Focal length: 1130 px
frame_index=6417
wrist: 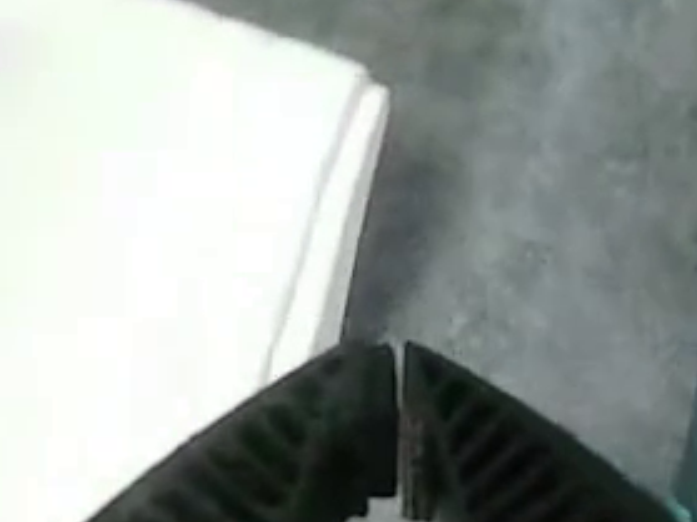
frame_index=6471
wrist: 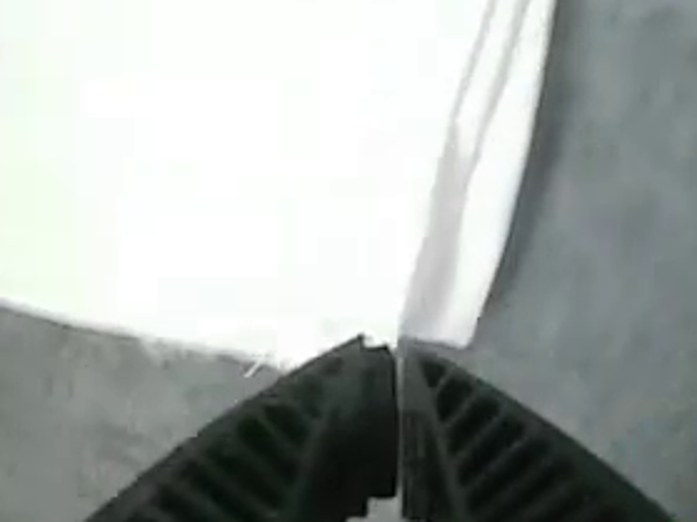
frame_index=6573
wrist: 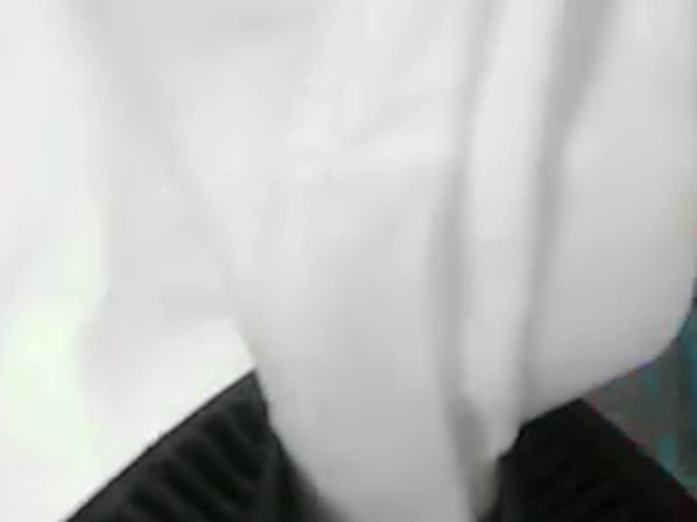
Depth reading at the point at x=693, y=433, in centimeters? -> 22.0cm.
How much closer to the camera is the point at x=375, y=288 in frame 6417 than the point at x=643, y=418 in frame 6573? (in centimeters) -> 5.1cm.
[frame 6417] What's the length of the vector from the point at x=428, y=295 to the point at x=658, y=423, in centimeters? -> 4.2cm.
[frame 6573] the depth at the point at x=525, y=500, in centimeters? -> 10.7cm.
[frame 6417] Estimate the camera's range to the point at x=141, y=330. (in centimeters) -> 16.2cm.
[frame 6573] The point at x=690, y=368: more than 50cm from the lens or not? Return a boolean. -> False
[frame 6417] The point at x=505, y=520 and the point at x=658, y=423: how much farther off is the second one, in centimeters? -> 7.4cm.
